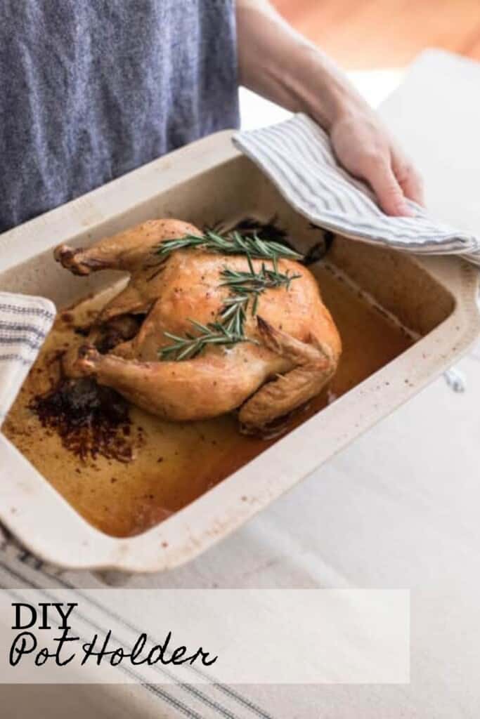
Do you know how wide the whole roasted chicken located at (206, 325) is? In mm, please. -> 148
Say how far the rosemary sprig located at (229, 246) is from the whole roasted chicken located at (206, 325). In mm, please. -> 80
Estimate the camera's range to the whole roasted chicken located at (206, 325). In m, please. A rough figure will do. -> 1.00
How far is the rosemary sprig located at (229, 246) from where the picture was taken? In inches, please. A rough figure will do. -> 41
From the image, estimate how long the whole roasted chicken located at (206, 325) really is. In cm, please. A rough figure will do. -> 23
